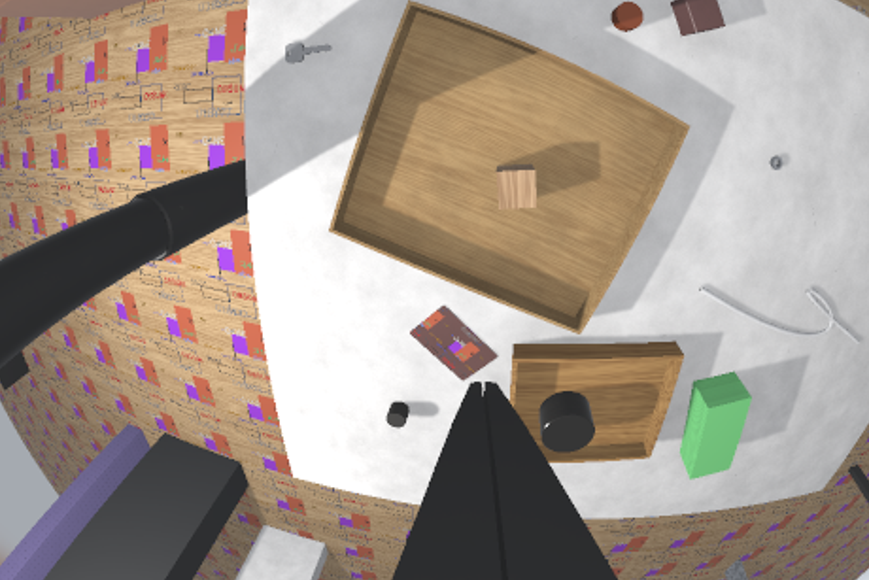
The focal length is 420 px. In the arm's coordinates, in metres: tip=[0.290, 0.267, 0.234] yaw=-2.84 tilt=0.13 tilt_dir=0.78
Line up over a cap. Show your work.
Cap: at (628, 16)
Spot straight below the gripper: (496, 188)
Error right in the picture ≈ 0.112 m
Error up in the picture ≈ 0.163 m
Picture right, in the arm's axes = (cos(yaw), sin(yaw)) = (cos(-2.84), sin(-2.84)) = (-0.955, -0.297)
Picture up, in the arm's axes = (-sin(yaw), cos(yaw)) = (0.297, -0.955)
Move = error right × picture right + error up × picture up = 0.112 × (-0.955, -0.297) + 0.163 × (0.297, -0.955) = (-0.059, -0.189) m
Goal = tip + move = (0.290, 0.267) + (-0.059, -0.189) = (0.231, 0.078) m
Length of the move = √((-0.059)² + (-0.189)²) = 0.198 m
Lined up before moving (within 0.02 m)? 0.198 ≥ 0.02, so no
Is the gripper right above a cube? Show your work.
Cube: at (516, 186)
Spot straight below the gripper: (496, 188)
Error right in the picture ≈ 0.018 m
Error up in the picture ≈ 0.009 m
Picture right, in the arm's axes = (cos(yaw), sin(yaw)) = (cos(-2.84), sin(-2.84)) = (-0.955, -0.297)
Picture up, in the arm's axes = (-sin(yaw), cos(yaw)) = (0.297, -0.955)
Move = error right × picture right + error up × picture up = 0.018 × (-0.955, -0.297) + 0.009 × (0.297, -0.955) = (-0.015, -0.014) m
Goal = tip + move = (0.290, 0.267) + (-0.015, -0.014) = (0.275, 0.253) m
Length of the move = √((-0.015)² + (-0.014)²) = 0.021 m
Lined up (within 0.02 m)? 0.021 ≥ 0.02, so no
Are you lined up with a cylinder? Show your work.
Cylinder: at (565, 422)
Spot straight below the gripper: (496, 188)
Error right in the picture ≈ 0.090 m
Error up in the picture ≈ -0.239 m
Picture right, in the arm's axes = (cos(yaw), sin(yaw)) = (cos(-2.84), sin(-2.84)) = (-0.955, -0.297)
Picture up, in the arm's axes = (-sin(yaw), cos(yaw)) = (0.297, -0.955)
Move = error right × picture right + error up × picture up = 0.090 × (-0.955, -0.297) + (-0.239) × (0.297, -0.955) = (-0.157, 0.202) m
Goal = tip + move = (0.290, 0.267) + (-0.157, 0.202) = (0.133, 0.469) m
Length of the move = √((-0.157)² + 0.202²) = 0.256 m
Lined up (within 0.02 m)? 0.256 ≥ 0.02, so no
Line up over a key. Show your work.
Key: at (301, 51)
Spot straight below the gripper: (496, 188)
Error right in the picture ≈ -0.187 m
Error up in the picture ≈ 0.134 m
Picture right, in the arm's axes = (cos(yaw), sin(yaw)) = (cos(-2.84), sin(-2.84)) = (-0.955, -0.297)
Picture up, in the arm's axes = (-sin(yaw), cos(yaw)) = (0.297, -0.955)
Move = error right × picture right + error up × picture up = -0.187 × (-0.955, -0.297) + 0.134 × (0.297, -0.955) = (0.218, -0.072) m
Goal = tip + move = (0.290, 0.267) + (0.218, -0.072) = (0.508, 0.195) m
Length of the move = √(0.218² + (-0.072)²) = 0.230 m
Lined up before moving (within 0.02 m)? 0.230 ≥ 0.02, so no
